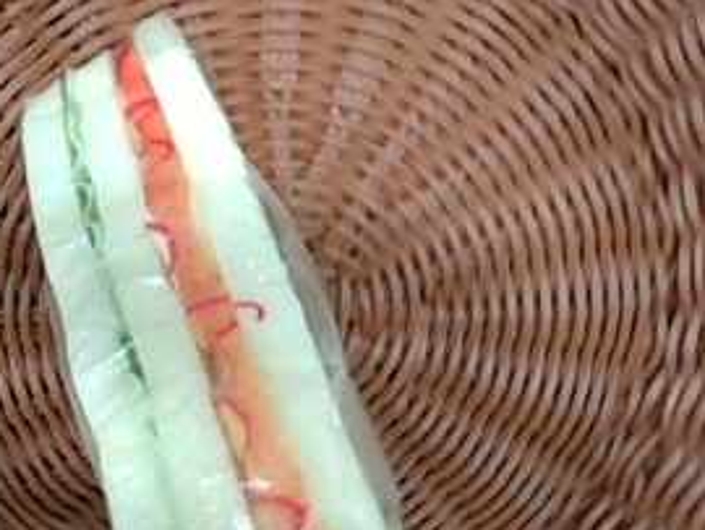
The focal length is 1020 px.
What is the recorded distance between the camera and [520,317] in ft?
0.96

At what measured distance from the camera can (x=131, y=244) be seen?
0.709 feet

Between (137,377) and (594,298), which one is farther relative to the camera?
(594,298)

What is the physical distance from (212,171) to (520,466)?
0.14 metres

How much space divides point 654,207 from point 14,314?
18.0 cm

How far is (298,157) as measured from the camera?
0.910 feet

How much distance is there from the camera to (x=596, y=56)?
28.1 cm

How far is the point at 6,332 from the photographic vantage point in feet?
0.90

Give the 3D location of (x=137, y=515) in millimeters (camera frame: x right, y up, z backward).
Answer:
(-41, -47, -186)

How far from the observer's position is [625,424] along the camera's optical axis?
30.0 cm

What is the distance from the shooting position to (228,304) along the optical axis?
8.04 inches

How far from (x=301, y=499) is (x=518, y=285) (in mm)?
125

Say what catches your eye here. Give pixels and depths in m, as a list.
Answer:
- sandwich [194, 366]: 0.198 m

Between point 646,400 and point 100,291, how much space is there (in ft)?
0.54

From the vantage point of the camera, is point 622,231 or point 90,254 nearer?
point 90,254

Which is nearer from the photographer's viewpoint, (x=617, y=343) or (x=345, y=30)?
(x=345, y=30)

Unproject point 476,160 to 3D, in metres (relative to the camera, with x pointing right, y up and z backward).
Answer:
(0.032, 0.028, -0.281)

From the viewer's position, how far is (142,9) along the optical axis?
0.27 metres
